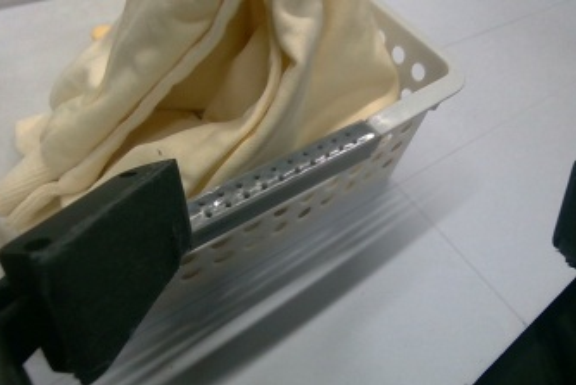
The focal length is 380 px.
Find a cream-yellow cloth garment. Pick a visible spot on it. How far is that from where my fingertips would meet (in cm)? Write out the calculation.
Where the fingertips would meet: at (361, 191), depth ≈ 10.8 cm
Cream-yellow cloth garment: at (214, 82), depth ≈ 16.1 cm
Forward = object depth - fingertip depth = 16.1 - 10.8 = 5.3 cm
Right of the fingertips ≈ -6.1 cm
Down from the fingertips ≈ -4.9 cm
Straight-line distance = √(forward² + right² + down²) = √(5.3² + (-6.1)² + (-4.9)²) = 9.5 cm
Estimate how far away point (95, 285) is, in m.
0.061
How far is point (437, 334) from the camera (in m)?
0.187
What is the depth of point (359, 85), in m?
0.181
